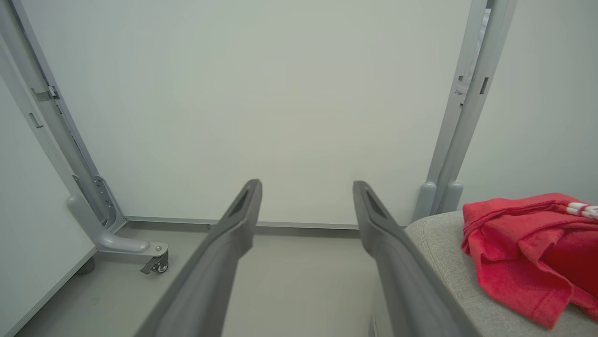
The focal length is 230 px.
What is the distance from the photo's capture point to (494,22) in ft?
1.428

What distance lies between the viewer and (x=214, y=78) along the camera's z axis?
0.525 meters

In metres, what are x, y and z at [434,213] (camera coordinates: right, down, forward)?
(0.386, 0.131, 0.643)

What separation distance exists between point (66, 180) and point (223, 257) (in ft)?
2.467

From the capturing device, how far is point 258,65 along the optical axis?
505mm

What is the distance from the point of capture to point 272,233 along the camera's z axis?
78.5 centimetres

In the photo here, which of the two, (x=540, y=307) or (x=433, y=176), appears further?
(x=433, y=176)

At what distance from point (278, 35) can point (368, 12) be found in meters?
0.184

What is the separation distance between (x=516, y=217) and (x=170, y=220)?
0.852 metres

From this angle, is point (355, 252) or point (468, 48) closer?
point (468, 48)

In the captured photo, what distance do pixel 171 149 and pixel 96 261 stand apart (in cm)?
46.4

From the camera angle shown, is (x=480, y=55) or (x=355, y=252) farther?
(x=355, y=252)

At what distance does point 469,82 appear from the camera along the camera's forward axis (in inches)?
19.36

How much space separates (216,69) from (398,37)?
39.6cm

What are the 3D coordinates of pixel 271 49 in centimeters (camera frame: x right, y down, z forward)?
(-5.8, -25.2, 48.8)

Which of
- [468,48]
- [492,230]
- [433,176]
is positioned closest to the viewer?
[492,230]

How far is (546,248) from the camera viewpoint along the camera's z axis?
0.639ft

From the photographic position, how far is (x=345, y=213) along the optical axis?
0.682m

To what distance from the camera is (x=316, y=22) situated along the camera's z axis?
457 millimetres

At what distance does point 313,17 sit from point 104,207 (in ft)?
2.737

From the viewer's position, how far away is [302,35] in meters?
0.471

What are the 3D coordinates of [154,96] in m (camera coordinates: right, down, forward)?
(-0.356, -0.175, 0.557)

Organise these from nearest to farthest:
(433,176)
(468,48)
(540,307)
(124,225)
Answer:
(540,307)
(468,48)
(433,176)
(124,225)
